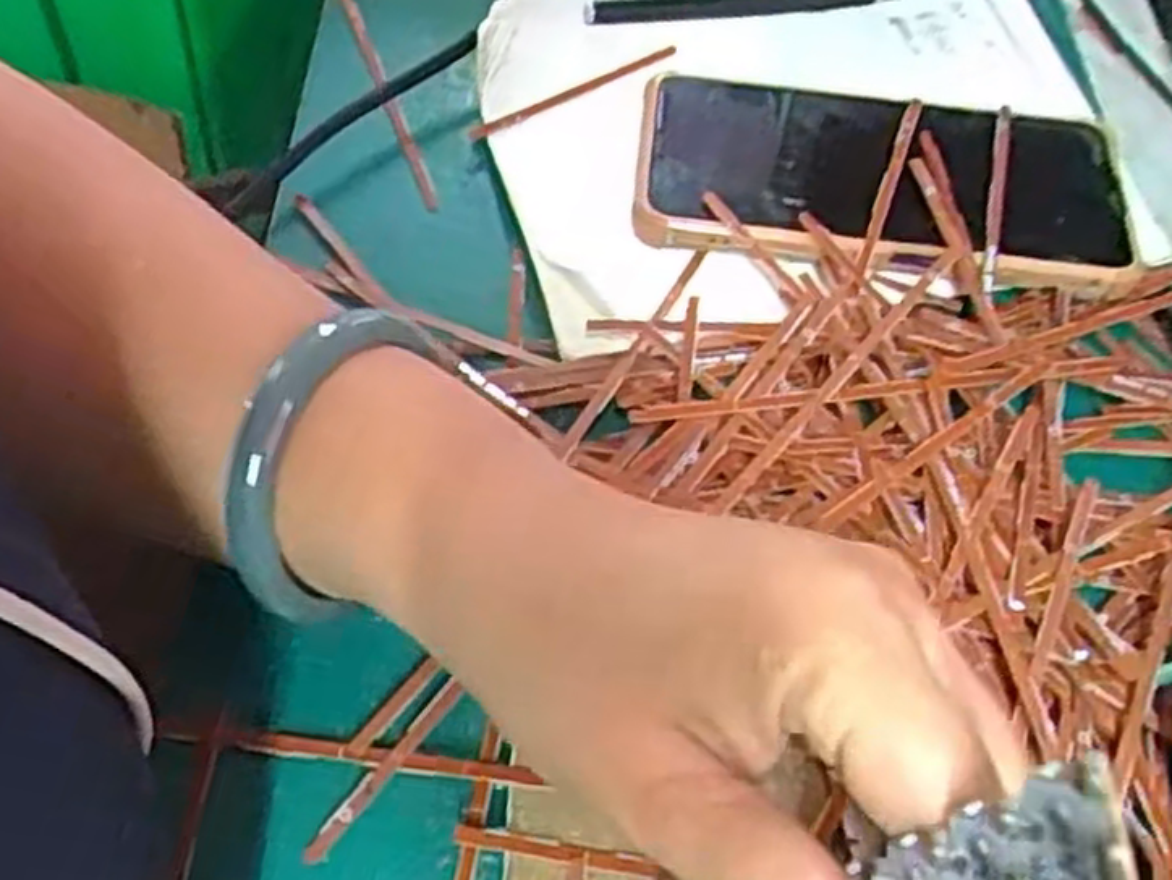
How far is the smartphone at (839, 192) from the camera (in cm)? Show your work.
Edge pixels: (637, 158), (1125, 208)
Actual span parallel to the image plane ≈ 16.1 cm
Span in pixels = √((1125 - 637)² + (208 - 158)²) = 491 px
Focal length ≈ 1150 px
Depth = focal length · actual span / span in pixels = 1150 · 16.1 / 491 = 37.7 cm
